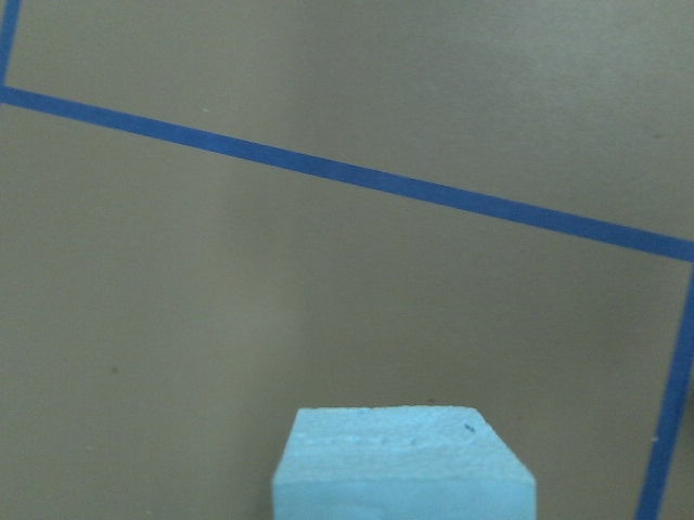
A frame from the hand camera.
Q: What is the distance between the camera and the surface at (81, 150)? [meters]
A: 0.273 m
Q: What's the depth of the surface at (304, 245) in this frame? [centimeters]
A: 25.7 cm
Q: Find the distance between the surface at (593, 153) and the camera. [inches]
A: 9.4 in
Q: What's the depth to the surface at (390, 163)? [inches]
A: 9.9 in
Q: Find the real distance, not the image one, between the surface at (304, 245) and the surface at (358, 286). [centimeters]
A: 3.5 cm
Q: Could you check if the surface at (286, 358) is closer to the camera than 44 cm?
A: yes
